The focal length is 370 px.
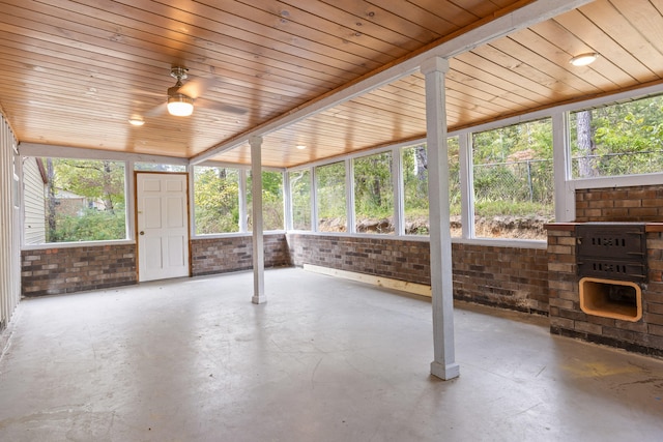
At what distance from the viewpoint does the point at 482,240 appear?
196 inches

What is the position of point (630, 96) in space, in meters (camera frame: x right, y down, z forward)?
(2.97, -1.23, 3.66)

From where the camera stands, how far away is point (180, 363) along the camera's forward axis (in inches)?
125

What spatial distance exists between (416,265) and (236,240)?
423 centimetres

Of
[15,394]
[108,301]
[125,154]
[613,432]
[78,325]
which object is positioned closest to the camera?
[613,432]

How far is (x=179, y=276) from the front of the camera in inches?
301

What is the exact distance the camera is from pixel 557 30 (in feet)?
8.14

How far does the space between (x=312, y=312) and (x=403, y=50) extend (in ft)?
10.7

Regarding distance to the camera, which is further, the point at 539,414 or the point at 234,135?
the point at 234,135

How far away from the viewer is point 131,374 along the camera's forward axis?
9.76ft

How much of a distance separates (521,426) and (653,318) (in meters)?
1.84

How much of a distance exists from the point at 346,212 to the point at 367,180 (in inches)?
33.4

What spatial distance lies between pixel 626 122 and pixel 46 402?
5.58 metres

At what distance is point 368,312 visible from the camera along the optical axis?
4.70m

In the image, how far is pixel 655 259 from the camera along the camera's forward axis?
9.91 ft

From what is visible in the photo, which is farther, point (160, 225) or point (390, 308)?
point (160, 225)

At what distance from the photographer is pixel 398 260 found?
20.3 feet

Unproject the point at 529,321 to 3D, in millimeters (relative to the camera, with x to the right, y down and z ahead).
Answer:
(2229, 1129, 4141)

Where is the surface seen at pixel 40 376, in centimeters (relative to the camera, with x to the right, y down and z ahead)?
(-233, 125, 296)

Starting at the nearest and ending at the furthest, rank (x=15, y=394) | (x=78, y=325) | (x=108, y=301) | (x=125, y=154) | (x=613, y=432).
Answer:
(x=613, y=432) → (x=15, y=394) → (x=78, y=325) → (x=108, y=301) → (x=125, y=154)

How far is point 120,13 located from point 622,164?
4563 millimetres

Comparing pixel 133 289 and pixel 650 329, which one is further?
pixel 133 289

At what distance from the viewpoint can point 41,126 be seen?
16.4 ft
